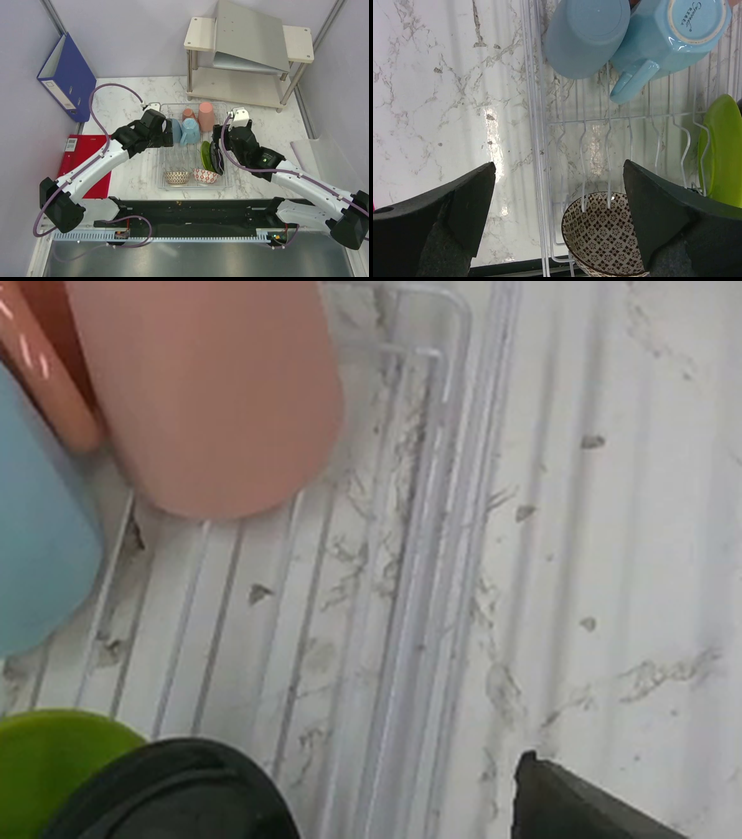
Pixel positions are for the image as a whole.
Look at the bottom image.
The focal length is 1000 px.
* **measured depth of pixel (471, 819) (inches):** 13
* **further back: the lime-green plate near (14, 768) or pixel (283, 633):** pixel (283, 633)
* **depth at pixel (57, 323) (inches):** 12
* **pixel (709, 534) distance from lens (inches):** 15
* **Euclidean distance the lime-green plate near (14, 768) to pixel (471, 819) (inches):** 6
